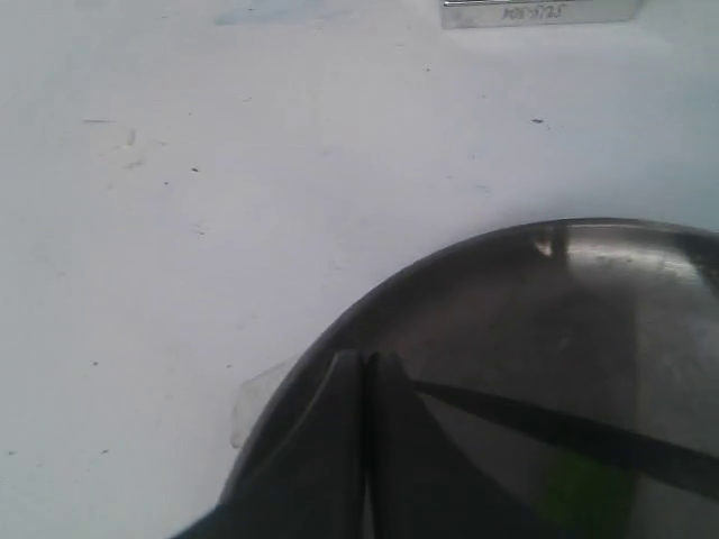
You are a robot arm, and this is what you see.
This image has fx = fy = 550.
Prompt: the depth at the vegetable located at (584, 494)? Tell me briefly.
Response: The camera is separated from the vegetable located at (584, 494) by 18.2 cm.

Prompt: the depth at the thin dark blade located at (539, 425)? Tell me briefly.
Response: The camera is separated from the thin dark blade located at (539, 425) by 19.4 cm.

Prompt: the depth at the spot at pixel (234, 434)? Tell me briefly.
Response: The camera is separated from the spot at pixel (234, 434) by 20.1 cm.

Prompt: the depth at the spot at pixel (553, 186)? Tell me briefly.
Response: The camera is separated from the spot at pixel (553, 186) by 24.8 cm.

